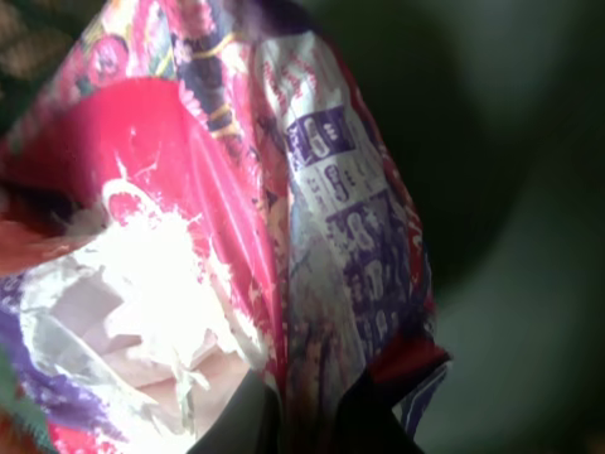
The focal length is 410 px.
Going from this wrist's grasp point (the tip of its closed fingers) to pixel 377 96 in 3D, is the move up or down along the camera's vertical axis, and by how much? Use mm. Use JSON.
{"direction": "up", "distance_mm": 86}

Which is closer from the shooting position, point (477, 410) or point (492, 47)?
point (492, 47)

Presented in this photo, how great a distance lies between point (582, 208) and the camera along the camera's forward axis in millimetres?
160

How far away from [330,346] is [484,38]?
0.452 ft

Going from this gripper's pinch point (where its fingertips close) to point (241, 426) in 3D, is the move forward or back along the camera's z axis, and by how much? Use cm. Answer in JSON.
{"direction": "back", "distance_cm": 3.5}

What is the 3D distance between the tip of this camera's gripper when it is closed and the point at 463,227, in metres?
0.10

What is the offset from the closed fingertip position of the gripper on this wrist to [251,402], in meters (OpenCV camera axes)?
(-0.008, -0.005, -0.028)

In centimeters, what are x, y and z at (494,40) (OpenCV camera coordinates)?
(7.3, -7.0, 15.3)

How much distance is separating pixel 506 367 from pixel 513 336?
0.01m

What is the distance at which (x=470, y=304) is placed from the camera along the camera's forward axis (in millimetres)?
173

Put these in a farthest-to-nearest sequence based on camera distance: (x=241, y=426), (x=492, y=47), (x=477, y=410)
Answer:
1. (x=477, y=410)
2. (x=492, y=47)
3. (x=241, y=426)

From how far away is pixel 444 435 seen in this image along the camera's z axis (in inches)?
7.23

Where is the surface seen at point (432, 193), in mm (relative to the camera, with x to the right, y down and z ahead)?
(53, -14, 166)

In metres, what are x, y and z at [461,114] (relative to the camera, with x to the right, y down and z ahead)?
(0.062, -0.044, 0.159)

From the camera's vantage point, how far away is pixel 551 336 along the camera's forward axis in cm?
17.0

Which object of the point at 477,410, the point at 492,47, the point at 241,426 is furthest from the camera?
the point at 477,410

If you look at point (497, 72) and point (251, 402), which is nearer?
point (251, 402)

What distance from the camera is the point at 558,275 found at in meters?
0.17

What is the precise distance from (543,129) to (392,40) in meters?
0.07

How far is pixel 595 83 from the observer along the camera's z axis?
151mm

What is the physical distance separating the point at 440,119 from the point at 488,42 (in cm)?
3.2

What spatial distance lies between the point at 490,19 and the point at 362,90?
0.05 meters

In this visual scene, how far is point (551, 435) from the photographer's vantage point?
0.578 ft

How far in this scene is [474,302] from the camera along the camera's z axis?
17.2 centimetres

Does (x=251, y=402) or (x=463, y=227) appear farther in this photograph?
(x=463, y=227)

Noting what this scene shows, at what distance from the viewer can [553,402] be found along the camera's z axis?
0.17 metres

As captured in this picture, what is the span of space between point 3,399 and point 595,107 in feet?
0.85
